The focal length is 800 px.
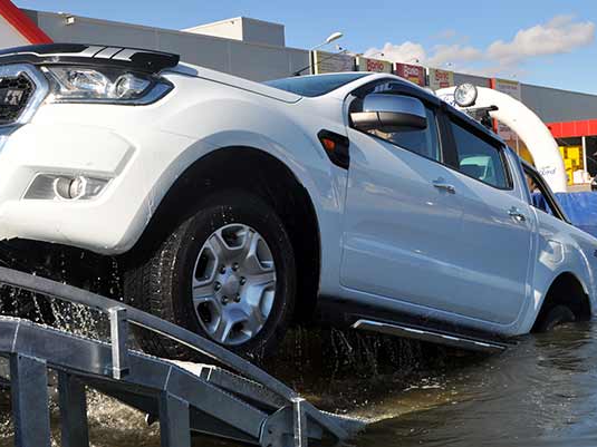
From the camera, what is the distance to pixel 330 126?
3.54m

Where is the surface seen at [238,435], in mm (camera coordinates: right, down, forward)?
(-212, 745, 2828)

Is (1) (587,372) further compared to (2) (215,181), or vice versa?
(1) (587,372)

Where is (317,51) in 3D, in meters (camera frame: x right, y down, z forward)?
(0.61, -5.52, 25.84)

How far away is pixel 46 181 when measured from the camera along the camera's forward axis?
274cm

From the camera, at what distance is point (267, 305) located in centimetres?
313

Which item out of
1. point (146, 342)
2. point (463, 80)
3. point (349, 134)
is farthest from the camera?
point (463, 80)

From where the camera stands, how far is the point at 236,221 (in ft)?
9.85

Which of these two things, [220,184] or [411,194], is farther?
[411,194]

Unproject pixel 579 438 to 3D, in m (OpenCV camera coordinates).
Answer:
(1.20, 0.92, 3.42)

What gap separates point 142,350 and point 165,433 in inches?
18.0

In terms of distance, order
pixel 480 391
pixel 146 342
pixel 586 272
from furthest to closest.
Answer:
1. pixel 586 272
2. pixel 480 391
3. pixel 146 342

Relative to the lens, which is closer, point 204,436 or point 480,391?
point 204,436

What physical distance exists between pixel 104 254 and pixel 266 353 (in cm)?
76

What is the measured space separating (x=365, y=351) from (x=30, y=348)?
2852 millimetres

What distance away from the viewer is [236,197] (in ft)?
10.0

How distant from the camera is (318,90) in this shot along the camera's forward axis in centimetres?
381

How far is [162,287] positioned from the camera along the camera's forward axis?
2.78 metres

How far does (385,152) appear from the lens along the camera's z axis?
3791 millimetres

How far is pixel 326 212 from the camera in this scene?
337 cm

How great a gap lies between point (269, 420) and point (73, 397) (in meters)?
0.71

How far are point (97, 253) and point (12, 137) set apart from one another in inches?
19.2

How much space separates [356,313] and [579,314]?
2.80m
